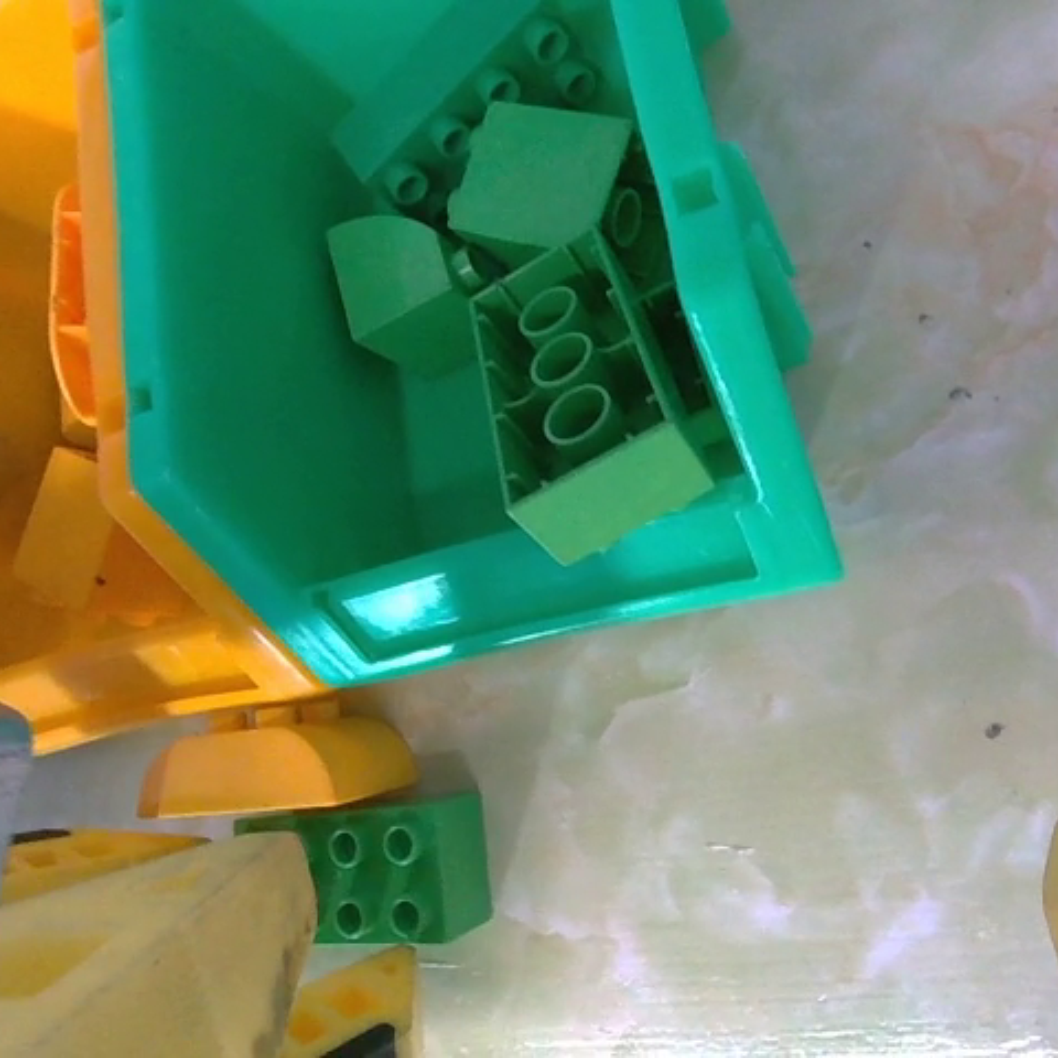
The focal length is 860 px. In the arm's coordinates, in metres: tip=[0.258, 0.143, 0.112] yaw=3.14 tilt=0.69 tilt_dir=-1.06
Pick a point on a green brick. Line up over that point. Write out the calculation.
Green brick: pixel (402, 865)
Where the gripper would land: (853, 761)
Gap right in the picture ≈ -0.100 m
Gap up in the picture ≈ -0.023 m
Picture right, in the arm's axes = (cos(yaw), sin(yaw)) = (cos(3.14), sin(3.14)) = (-1.000, 0.002)
Picture up, in the arm's axes = (-sin(yaw), cos(yaw)) = (-0.002, -1.000)
Move = gap right × picture right + gap up × picture up = -0.100 × (-1.000, 0.002) + (-0.023) × (-0.002, -1.000) = (0.100, 0.023) m
Goal = tip + move = (0.258, 0.143) + (0.100, 0.023) = (0.358, 0.166) m
Distance to move = √(0.100² + 0.023²) = 0.103 m
Lined up to begin with (within 0.02 m)? 0.103 ≥ 0.02, so no
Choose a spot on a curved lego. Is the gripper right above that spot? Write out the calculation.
Curved lego: pixel (353, 759)
Where the gripper would land: (853, 761)
Gap right in the picture ≈ -0.115 m
Gap up in the picture ≈ 0.001 m
Picture right, in the arm's axes = (cos(yaw), sin(yaw)) = (cos(3.14), sin(3.14)) = (-1.000, 0.002)
Picture up, in the arm's axes = (-sin(yaw), cos(yaw)) = (-0.002, -1.000)
Move = gap right × picture right + gap up × picture up = -0.115 × (-1.000, 0.002) + 0.001 × (-0.002, -1.000) = (0.115, -0.001) m
Goal = tip + move = (0.258, 0.143) + (0.115, -0.001) = (0.373, 0.142) m
Distance to move = √(0.115² + (-0.001)²) = 0.115 m
Lined up (within 0.02 m)? 0.115 ≥ 0.02, so no
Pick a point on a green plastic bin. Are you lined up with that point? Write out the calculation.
Green plastic bin: pixel (329, 474)
Where the gripper would land: (853, 761)
Gap right in the picture ≈ -0.108 m
Gap up in the picture ≈ 0.067 m
Picture right, in the arm's axes = (cos(yaw), sin(yaw)) = (cos(3.14), sin(3.14)) = (-1.000, 0.002)
Picture up, in the arm's axes = (-sin(yaw), cos(yaw)) = (-0.002, -1.000)
Move = gap right × picture right + gap up × picture up = -0.108 × (-1.000, 0.002) + 0.067 × (-0.002, -1.000) = (0.108, -0.067) m
Goal = tip + move = (0.258, 0.143) + (0.108, -0.067) = (0.366, 0.076) m
Distance to move = √(0.108² + (-0.067)²) = 0.127 m
Lined up (within 0.02 m)? 0.127 ≥ 0.02, so no
